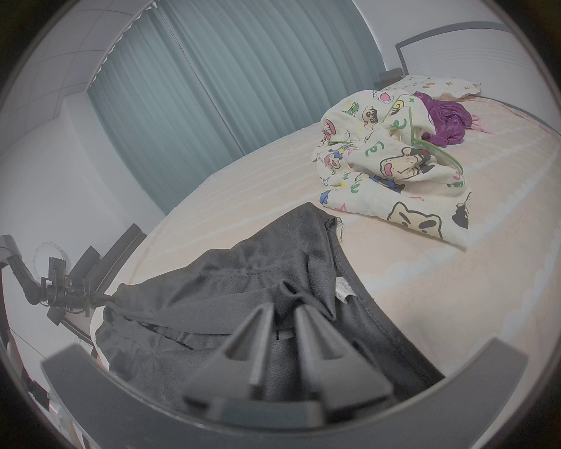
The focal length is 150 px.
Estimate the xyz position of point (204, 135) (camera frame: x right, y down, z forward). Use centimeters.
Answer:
(-80.8, -94.9, 136.9)

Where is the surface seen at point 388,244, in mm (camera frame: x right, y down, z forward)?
(92, 16, 111)

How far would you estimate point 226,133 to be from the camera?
135.7cm

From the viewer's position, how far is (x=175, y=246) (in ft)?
1.10

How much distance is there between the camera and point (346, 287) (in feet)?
0.32

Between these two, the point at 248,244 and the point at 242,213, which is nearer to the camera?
the point at 248,244

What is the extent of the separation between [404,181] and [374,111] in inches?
5.54

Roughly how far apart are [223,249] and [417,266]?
0.22 meters

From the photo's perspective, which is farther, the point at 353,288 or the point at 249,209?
the point at 249,209

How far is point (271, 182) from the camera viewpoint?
0.34 m

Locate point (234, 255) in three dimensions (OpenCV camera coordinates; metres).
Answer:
(-0.059, 0.039, 0.188)

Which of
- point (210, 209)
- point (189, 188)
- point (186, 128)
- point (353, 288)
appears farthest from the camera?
point (189, 188)

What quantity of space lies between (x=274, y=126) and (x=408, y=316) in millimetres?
1609

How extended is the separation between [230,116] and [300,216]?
1.59 m

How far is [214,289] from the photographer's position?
15.1 cm

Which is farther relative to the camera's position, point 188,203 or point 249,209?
point 188,203

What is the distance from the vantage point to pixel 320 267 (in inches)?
4.79

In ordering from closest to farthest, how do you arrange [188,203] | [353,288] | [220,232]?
[353,288] < [220,232] < [188,203]

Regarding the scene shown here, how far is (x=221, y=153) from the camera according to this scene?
149.2 centimetres

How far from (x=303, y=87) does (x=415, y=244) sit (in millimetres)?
1593

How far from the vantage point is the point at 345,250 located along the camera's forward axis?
12.8cm

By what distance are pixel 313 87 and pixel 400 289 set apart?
1.63m

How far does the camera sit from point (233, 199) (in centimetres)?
37.9
